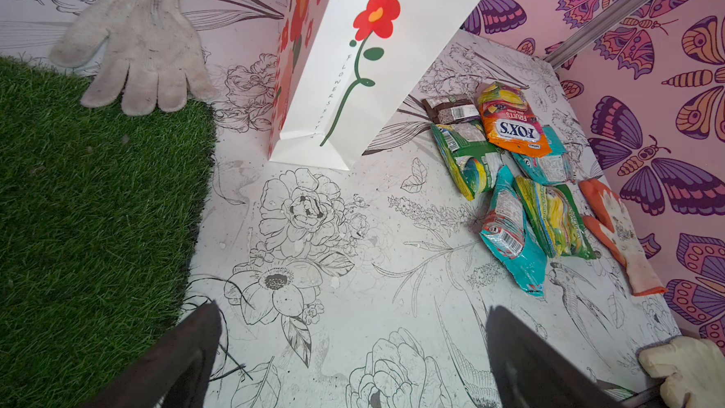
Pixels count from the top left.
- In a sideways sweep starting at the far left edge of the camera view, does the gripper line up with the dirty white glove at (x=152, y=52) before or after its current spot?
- Before.
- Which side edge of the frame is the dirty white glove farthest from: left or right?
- Right.
